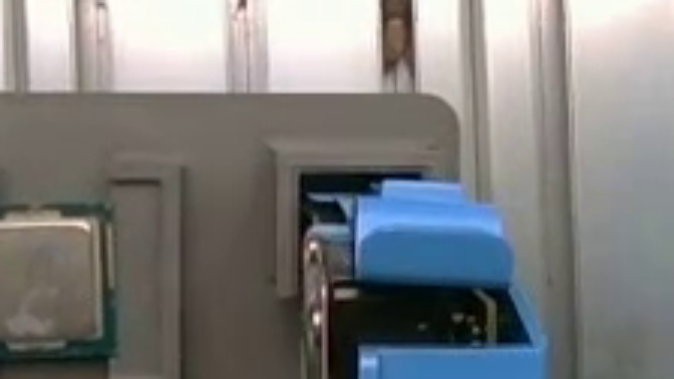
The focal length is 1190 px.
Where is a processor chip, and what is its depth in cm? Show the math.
Location: (34, 260)
Edge pixels: (35, 210), (41, 357)
Size in pixels = √((41 − 35)² + (357 − 210)²) = 147 px
Physical size ≈ 3.6 cm
Distance = focal length × physical size / size in pixels = 1190 × 3.6 / 147 = 29.1 cm
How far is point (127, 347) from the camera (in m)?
0.292
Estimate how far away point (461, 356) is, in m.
0.119
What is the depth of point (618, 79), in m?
0.317
